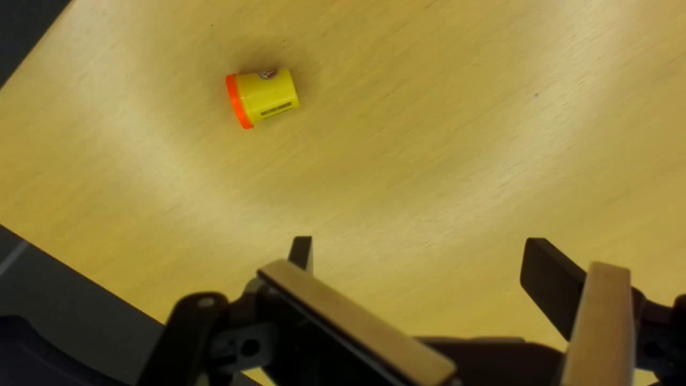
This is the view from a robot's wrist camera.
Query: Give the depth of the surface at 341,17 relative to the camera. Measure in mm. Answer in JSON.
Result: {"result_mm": 355}
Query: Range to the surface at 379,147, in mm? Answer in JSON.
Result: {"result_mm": 424}
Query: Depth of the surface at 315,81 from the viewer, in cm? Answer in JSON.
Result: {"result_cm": 38.4}
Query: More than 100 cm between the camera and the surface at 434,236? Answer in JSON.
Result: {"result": false}
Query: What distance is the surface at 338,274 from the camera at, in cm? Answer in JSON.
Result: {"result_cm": 51.8}
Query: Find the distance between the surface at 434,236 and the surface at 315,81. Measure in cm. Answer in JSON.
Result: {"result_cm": 24.0}
